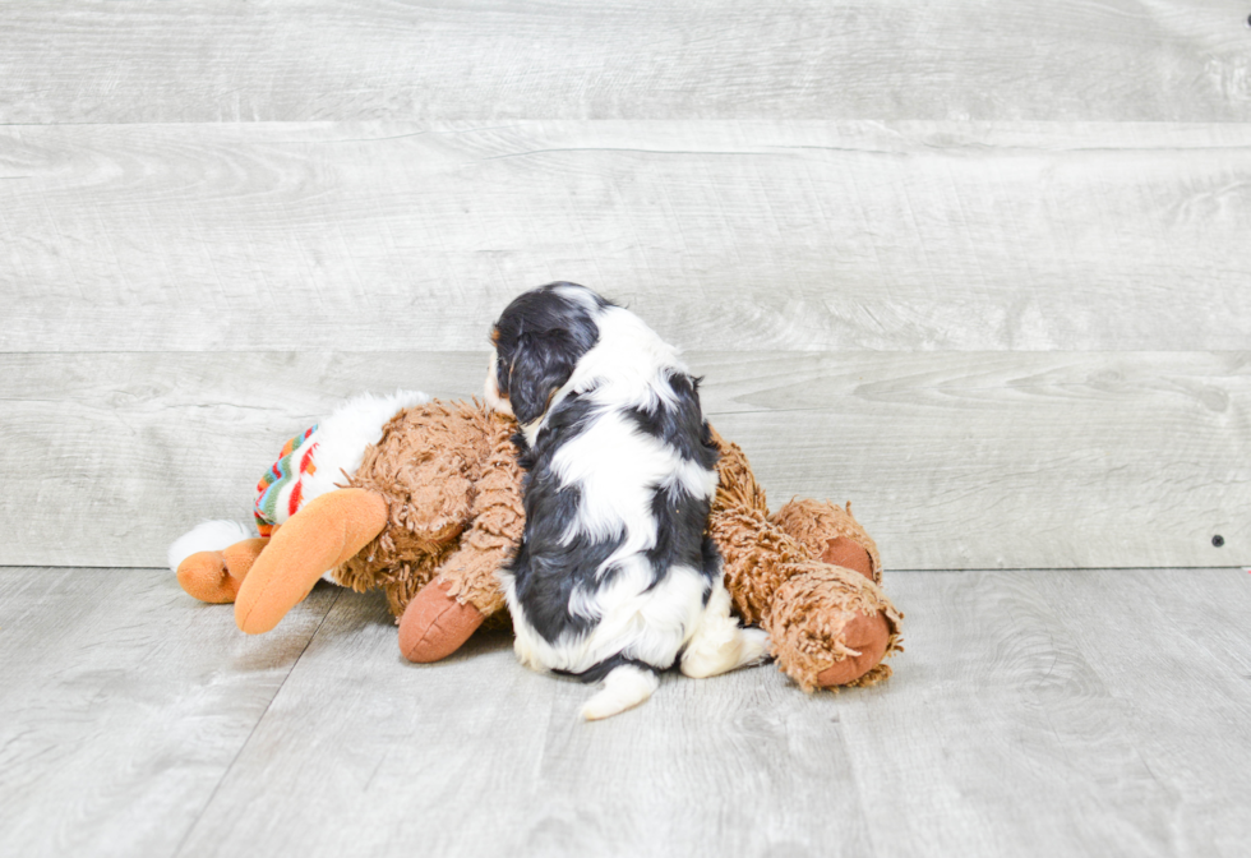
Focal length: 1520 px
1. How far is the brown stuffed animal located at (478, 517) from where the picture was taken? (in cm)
About 91.8 centimeters.
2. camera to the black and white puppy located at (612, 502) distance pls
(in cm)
About 84.3 centimeters.
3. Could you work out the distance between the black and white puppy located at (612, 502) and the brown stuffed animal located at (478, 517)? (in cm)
About 11.2 centimeters.
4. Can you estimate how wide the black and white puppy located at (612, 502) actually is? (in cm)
About 10.8 centimeters.
